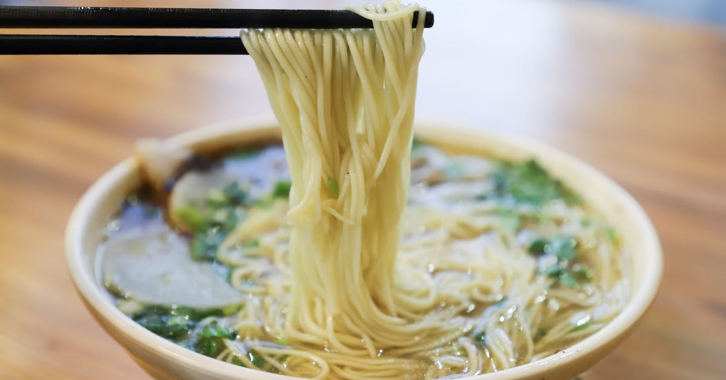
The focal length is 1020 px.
Question: How long is the noodle soup at x=441, y=264, as best you can tell? In inches, please.
Answer: 7.5 inches.

